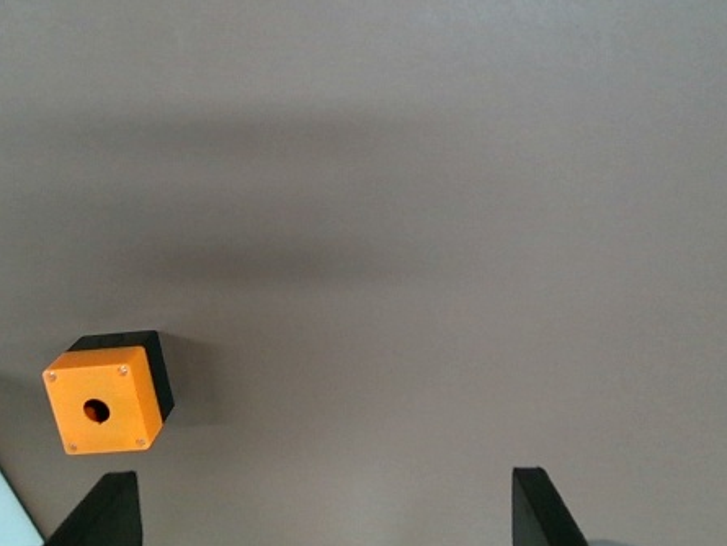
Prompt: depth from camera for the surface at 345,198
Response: 50.0 cm

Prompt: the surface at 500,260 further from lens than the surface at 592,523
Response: Nope

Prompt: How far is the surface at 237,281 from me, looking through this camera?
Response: 52.9 cm

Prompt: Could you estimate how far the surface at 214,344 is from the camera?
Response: 54.9 cm

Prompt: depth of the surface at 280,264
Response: 52.1 cm

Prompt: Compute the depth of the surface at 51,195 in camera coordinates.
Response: 51.2 cm

